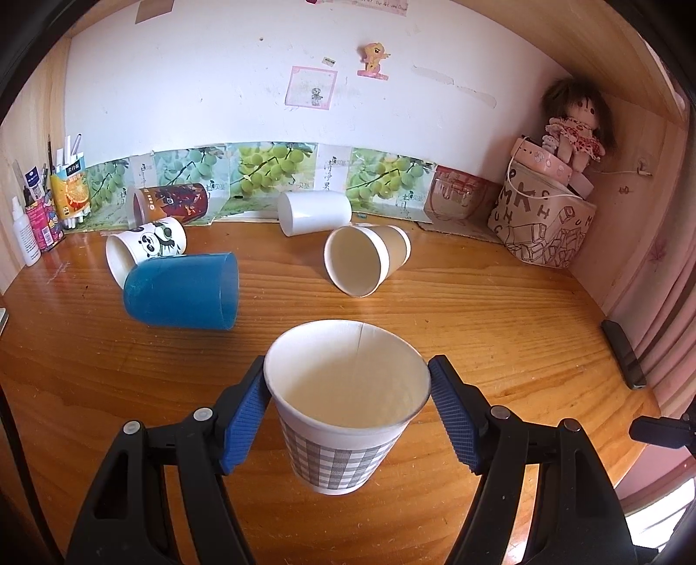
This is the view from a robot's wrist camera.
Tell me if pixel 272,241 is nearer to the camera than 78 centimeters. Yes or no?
yes
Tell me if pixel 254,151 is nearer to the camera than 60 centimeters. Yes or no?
yes
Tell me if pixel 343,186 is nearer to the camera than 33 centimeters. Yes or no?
no
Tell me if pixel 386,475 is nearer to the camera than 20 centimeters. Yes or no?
yes
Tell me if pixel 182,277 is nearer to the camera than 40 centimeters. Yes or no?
yes
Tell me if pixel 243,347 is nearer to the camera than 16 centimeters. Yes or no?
no
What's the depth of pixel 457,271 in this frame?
35.3 centimeters
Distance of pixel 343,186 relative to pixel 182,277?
34.3 centimeters
